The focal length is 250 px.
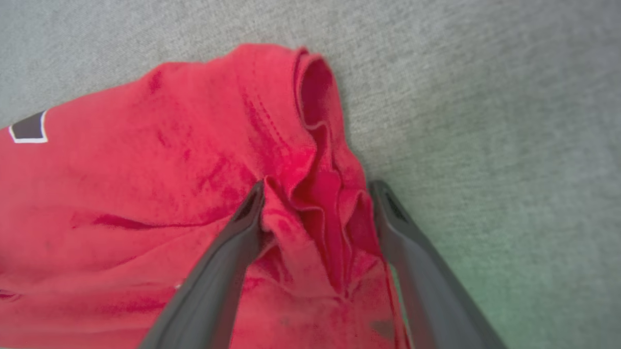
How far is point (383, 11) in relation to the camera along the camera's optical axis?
0.096 m

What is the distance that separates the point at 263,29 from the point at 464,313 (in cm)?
12.7

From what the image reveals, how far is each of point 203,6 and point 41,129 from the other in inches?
5.46

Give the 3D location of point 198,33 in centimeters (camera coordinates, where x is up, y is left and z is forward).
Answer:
(7.0, 5.5, 12.3)

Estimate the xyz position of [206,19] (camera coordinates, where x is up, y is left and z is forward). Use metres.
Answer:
(0.075, 0.050, 0.120)

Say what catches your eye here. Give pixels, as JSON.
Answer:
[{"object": "bunched red hem", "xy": [323, 216]}]

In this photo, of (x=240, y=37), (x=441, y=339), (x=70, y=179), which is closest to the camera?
(x=441, y=339)

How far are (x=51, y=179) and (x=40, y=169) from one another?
0.037ft

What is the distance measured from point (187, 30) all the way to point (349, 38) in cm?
8.2

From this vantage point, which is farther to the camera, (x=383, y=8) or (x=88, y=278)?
(x=88, y=278)

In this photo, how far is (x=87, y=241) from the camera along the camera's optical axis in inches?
6.28

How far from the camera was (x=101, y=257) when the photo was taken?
160 millimetres

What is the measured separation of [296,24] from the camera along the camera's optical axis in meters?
0.108

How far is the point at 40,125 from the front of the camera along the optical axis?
15.6cm

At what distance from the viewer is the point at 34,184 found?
0.164m

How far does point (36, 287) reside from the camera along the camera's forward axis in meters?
0.173

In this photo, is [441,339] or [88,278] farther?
[88,278]

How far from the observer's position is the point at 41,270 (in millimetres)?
172
